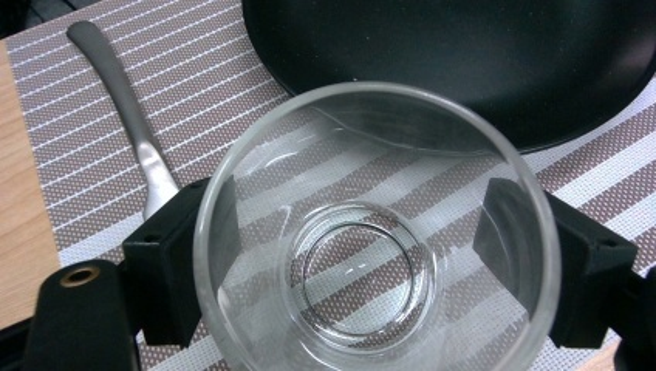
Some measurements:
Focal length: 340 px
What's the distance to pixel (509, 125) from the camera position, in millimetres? 155 mm
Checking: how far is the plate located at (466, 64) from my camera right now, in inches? 7.0 in
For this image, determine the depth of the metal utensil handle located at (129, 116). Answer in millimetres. 178 mm
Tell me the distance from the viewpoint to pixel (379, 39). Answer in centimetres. 18.7 cm
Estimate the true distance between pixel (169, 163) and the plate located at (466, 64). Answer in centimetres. 16.4 cm
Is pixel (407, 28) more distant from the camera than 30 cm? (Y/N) N
